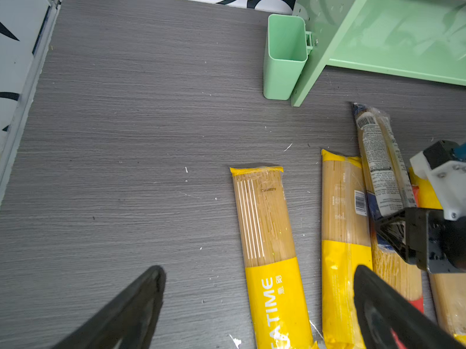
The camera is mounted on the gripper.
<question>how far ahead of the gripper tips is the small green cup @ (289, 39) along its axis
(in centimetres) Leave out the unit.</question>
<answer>35.9</answer>
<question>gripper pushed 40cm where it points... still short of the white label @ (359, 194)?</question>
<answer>Nope</answer>
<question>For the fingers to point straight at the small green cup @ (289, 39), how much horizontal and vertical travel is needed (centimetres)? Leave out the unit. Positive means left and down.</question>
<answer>[-6.5, -12.2]</answer>
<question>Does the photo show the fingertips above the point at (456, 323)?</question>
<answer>Yep</answer>
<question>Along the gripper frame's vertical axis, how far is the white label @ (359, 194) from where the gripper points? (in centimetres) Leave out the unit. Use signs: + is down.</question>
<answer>10.6</answer>
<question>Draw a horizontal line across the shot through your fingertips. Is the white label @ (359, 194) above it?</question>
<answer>Yep</answer>
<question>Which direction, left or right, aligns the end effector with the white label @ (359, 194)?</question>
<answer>right</answer>
